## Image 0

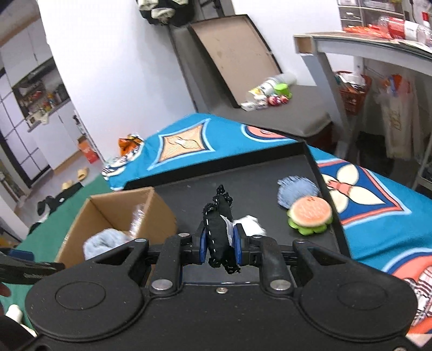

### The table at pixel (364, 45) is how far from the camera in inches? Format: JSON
{"value_in": 7.5}

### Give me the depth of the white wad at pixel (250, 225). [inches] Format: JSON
{"value_in": 9.7}

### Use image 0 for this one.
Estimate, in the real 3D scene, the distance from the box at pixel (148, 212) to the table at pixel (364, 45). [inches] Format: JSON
{"value_in": 15.0}

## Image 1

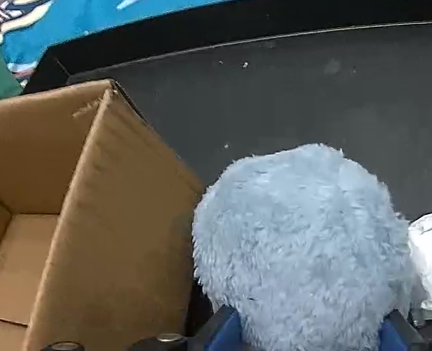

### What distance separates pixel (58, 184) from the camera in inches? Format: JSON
{"value_in": 8.9}

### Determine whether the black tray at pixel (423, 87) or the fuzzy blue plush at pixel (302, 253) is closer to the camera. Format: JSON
{"value": "fuzzy blue plush"}

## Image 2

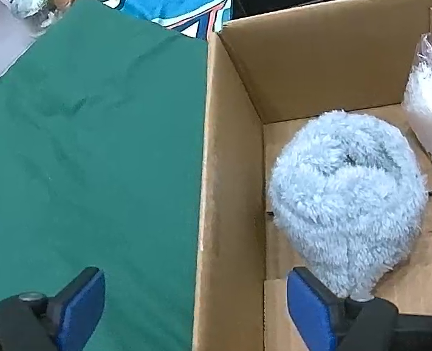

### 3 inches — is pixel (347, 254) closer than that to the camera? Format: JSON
{"value": false}

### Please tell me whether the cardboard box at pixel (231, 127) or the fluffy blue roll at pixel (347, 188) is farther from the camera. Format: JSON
{"value": "cardboard box"}

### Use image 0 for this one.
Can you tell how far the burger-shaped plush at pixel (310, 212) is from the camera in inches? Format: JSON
{"value_in": 9.0}

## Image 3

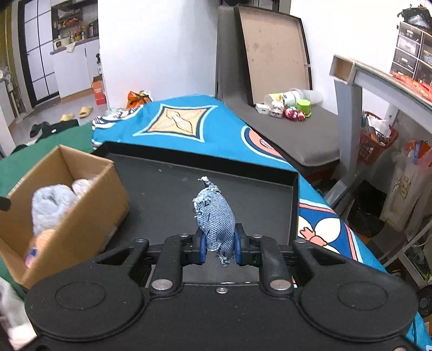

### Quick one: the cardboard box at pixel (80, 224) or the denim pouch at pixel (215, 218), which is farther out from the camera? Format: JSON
{"value": "cardboard box"}

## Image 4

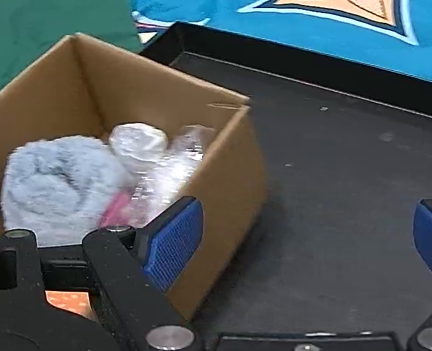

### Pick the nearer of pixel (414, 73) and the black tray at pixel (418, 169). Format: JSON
{"value": "black tray at pixel (418, 169)"}

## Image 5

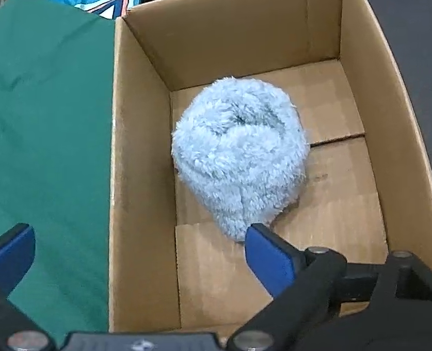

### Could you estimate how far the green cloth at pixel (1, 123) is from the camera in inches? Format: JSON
{"value_in": 13.3}

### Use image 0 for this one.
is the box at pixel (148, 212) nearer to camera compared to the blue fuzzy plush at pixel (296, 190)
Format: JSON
{"value": true}

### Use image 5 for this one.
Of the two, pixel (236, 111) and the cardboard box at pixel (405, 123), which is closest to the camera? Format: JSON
{"value": "cardboard box at pixel (405, 123)"}

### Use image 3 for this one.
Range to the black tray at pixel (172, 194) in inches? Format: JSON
{"value_in": 11.8}

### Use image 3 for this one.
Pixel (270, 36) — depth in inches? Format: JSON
{"value_in": 23.6}

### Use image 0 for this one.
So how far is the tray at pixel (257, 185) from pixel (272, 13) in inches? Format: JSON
{"value_in": 30.3}

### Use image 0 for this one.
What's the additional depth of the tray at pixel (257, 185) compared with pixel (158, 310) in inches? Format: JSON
{"value_in": 11.1}

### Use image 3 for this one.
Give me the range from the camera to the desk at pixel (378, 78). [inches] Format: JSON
{"value_in": 7.0}

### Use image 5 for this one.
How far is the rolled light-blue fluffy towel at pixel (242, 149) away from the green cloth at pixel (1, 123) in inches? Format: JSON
{"value_in": 10.6}

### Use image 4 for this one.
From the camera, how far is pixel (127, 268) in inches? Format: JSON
{"value_in": 3.3}

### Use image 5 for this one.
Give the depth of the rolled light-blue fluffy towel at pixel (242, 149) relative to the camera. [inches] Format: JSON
{"value_in": 7.6}

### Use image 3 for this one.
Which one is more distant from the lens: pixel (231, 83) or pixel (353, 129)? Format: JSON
{"value": "pixel (231, 83)"}

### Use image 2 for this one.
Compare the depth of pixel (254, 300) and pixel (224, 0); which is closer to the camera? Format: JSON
{"value": "pixel (254, 300)"}

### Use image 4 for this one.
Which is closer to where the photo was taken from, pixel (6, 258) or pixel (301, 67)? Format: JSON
{"value": "pixel (6, 258)"}

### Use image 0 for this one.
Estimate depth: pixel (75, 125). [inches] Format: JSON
{"value_in": 72.4}

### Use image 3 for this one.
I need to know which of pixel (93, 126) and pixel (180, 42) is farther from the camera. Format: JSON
{"value": "pixel (180, 42)"}

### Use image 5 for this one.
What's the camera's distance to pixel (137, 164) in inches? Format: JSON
{"value_in": 7.7}

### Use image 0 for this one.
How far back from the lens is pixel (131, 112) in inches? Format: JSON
{"value_in": 51.0}

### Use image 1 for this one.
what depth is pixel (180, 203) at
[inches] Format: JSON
{"value_in": 7.4}

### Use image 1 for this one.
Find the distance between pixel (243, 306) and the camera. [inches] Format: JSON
{"value_in": 4.7}

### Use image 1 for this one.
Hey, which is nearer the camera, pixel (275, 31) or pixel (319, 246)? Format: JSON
{"value": "pixel (319, 246)"}

